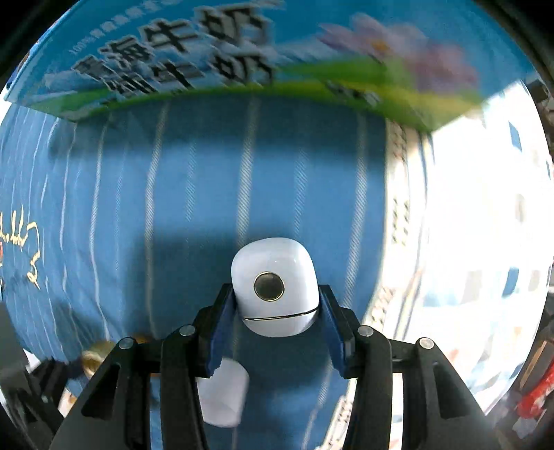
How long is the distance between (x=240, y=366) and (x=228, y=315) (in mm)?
61

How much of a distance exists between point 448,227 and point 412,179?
4.2cm

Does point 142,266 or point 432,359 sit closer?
point 432,359

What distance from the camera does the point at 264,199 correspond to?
113 mm

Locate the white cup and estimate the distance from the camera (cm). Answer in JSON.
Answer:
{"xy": [223, 395], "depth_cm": 9.8}

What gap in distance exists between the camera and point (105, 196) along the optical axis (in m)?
0.121

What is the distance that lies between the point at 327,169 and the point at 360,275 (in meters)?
0.061

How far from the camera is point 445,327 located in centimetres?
11.0

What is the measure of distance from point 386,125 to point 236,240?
0.112m

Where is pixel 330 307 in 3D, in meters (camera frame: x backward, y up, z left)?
(-0.090, -0.033, -0.025)

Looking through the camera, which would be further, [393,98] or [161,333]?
[161,333]

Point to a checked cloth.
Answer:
[484,225]

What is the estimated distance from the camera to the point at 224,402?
3.64 inches

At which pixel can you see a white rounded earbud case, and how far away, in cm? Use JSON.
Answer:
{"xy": [275, 294], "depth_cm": 9.3}

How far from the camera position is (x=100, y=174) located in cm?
12.0

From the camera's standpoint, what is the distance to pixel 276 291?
0.093 meters

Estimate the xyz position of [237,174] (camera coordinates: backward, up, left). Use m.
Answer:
(-0.113, 0.033, 0.021)

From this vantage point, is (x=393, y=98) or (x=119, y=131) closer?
(x=393, y=98)

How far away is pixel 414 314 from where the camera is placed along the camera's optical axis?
0.365 feet

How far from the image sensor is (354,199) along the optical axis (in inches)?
4.30
